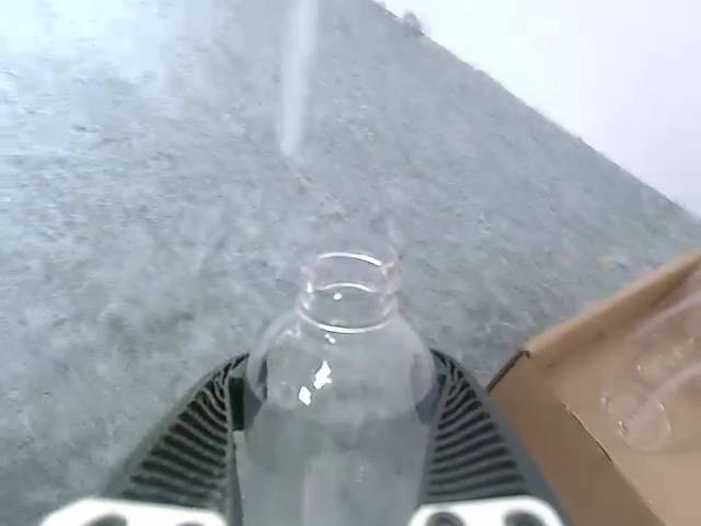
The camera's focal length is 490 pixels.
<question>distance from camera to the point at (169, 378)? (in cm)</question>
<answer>22.0 centimeters</answer>
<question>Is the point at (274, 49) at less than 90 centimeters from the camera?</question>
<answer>yes</answer>
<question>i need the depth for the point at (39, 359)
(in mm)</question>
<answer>214 millimeters</answer>
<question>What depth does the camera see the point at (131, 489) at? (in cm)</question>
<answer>7.9 centimeters</answer>
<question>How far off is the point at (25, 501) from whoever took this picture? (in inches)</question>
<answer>7.1 inches</answer>
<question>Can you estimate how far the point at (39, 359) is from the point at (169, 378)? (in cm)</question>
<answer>5.5 centimeters</answer>
